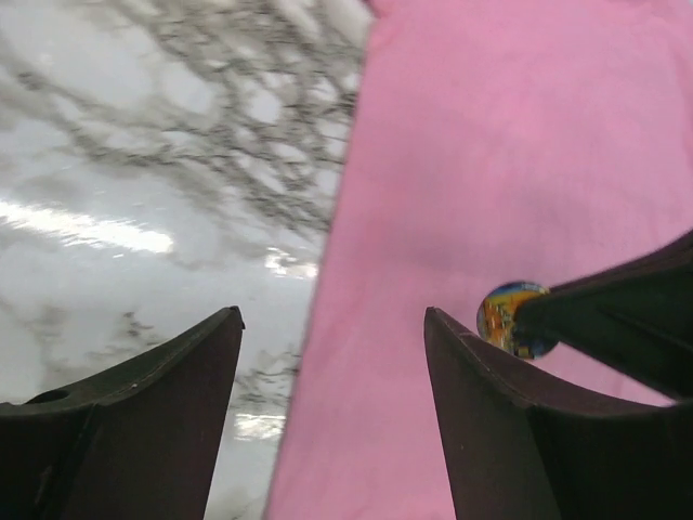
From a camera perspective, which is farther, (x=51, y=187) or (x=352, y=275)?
(x=352, y=275)

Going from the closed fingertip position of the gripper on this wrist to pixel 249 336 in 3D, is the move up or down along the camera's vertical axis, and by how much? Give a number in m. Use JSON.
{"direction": "down", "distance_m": 0.024}

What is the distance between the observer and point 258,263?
0.258 metres

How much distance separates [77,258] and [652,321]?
281 millimetres

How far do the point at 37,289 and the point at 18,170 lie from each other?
59 mm

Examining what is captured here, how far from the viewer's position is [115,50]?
22.6 cm

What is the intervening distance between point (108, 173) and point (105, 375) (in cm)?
17.1

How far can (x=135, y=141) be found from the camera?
229 millimetres

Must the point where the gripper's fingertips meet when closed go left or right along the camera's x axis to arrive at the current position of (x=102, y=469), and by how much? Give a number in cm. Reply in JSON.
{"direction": "left", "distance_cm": 3.4}

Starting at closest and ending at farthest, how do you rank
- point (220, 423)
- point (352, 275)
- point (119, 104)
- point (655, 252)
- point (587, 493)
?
point (587, 493) < point (220, 423) < point (655, 252) < point (119, 104) < point (352, 275)

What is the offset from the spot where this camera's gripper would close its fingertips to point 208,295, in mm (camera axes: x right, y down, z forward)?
(-75, -1, 95)

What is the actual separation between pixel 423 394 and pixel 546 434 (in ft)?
0.853

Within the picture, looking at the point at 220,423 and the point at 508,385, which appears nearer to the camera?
the point at 508,385

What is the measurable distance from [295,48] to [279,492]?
0.919 feet

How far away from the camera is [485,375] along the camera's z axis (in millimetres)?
88

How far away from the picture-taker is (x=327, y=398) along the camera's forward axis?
0.275 metres

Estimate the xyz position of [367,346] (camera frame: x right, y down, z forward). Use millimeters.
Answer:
(12, 55, 289)

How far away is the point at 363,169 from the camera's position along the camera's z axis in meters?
0.291

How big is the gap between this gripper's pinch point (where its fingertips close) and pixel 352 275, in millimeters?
137

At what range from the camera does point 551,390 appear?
0.078 metres

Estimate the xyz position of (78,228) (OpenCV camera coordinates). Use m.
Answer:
(-0.140, -0.019, 0.216)

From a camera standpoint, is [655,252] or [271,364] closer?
[655,252]

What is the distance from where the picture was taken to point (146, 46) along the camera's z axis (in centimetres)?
23.3

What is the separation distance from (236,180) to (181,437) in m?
0.182

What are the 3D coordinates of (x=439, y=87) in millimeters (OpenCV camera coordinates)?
(69, -136, 323)

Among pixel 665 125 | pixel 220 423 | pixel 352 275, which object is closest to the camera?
pixel 220 423

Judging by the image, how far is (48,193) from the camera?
21.1 centimetres
